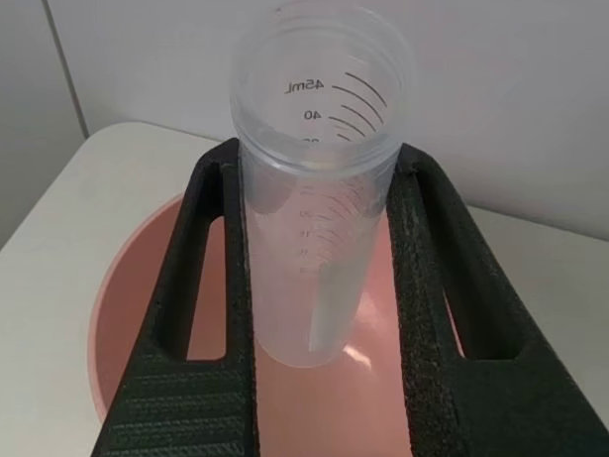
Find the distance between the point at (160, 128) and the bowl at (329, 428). 21.1 centimeters
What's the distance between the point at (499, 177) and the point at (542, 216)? 3.5 centimeters
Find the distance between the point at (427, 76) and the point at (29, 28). 22.6 centimeters
